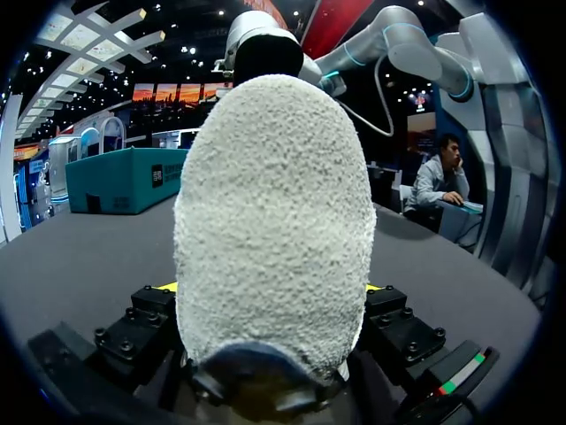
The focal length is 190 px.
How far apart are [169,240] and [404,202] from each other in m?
1.75

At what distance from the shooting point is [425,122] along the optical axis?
3.02m

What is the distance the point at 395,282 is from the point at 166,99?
20.063 ft

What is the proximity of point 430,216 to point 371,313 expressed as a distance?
59.57 inches

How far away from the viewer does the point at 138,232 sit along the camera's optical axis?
24.0 cm

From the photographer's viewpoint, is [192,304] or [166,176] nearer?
[192,304]

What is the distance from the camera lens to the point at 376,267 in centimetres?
18.4

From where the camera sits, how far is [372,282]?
0.16 metres

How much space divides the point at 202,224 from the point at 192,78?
616.3cm

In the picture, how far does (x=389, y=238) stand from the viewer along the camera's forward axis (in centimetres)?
26.2

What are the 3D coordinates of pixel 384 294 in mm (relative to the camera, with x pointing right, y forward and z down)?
(49, 69, 37)

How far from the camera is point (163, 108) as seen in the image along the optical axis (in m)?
4.08

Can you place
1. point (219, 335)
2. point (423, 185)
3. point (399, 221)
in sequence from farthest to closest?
point (423, 185) > point (399, 221) > point (219, 335)

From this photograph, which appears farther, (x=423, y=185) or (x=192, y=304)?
(x=423, y=185)

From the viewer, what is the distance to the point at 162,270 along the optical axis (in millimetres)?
161

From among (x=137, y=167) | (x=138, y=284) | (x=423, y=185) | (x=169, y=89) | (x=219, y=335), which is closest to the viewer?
(x=219, y=335)

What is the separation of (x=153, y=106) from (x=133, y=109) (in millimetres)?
690

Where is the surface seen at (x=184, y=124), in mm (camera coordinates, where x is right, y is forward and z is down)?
(-2636, 4461, -2497)

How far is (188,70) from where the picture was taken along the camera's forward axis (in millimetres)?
3920

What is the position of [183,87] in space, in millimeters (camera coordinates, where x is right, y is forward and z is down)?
(-2736, 4091, -3658)

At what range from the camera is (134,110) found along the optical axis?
3.74m

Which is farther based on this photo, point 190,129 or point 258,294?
point 190,129

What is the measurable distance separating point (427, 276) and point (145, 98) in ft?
21.11
